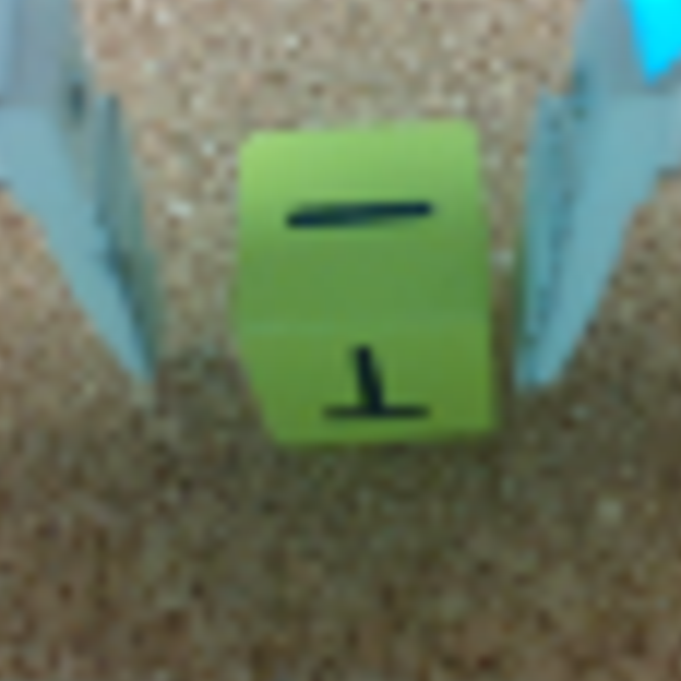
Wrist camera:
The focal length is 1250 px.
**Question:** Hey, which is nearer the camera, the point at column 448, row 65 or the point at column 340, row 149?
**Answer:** point at column 340, row 149

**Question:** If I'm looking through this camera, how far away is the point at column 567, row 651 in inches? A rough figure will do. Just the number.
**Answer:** 7

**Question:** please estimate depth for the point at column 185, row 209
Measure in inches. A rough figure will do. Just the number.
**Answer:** 9

